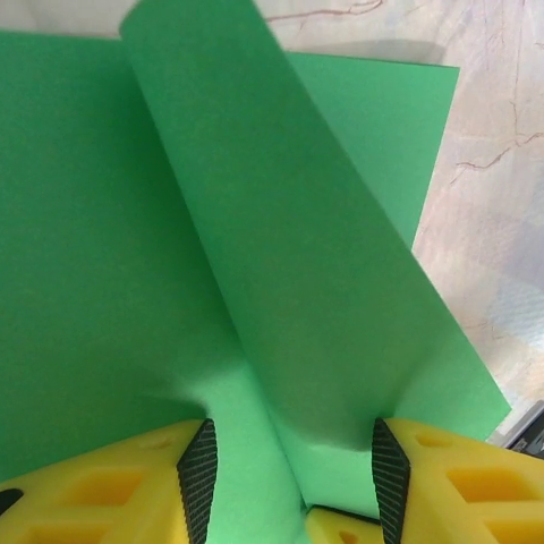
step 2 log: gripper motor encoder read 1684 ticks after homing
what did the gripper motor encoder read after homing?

1684 ticks

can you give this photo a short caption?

a yellow gripper reaches over green paper on a pale, veined surface.

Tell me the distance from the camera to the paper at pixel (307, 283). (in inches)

Around 3 inches.

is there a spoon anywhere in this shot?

no, no spoon in view

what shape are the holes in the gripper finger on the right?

the main ones look like rounded rectangles.

